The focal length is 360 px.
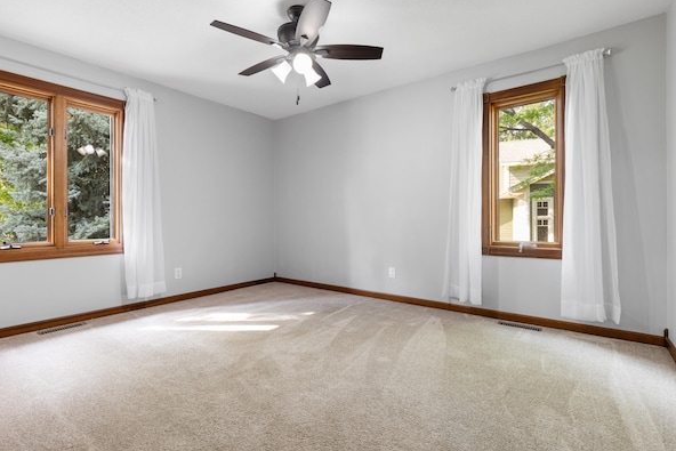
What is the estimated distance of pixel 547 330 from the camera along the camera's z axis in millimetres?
3442

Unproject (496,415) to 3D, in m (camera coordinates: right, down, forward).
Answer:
(0.85, 1.02, 1.98)

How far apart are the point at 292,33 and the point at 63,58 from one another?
8.25 ft

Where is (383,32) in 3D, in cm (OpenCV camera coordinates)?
(40, -172, 322)

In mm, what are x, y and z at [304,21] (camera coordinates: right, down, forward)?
(-233, -1403, 2459)

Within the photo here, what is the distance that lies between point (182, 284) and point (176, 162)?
1.57 m

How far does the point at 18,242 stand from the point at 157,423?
8.84ft

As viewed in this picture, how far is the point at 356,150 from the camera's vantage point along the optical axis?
4941 mm

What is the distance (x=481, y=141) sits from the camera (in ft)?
12.5

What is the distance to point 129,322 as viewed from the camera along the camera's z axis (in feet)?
11.9

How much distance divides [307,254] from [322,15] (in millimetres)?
3651

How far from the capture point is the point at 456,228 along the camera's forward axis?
3983 millimetres

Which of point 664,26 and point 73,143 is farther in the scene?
point 73,143

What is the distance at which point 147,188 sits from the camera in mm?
4115

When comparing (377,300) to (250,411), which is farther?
(377,300)

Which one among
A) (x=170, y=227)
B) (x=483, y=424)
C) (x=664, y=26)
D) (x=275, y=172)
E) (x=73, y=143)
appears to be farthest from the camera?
(x=275, y=172)

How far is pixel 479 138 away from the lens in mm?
3803

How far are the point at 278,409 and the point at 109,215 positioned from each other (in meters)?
3.22

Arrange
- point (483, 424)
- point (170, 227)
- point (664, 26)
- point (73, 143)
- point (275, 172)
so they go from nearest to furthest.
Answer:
point (483, 424), point (664, 26), point (73, 143), point (170, 227), point (275, 172)

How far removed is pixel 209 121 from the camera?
4.95 m

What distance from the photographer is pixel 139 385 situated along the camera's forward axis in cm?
227

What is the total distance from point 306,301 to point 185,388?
2.34m

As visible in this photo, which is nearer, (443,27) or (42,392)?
(42,392)
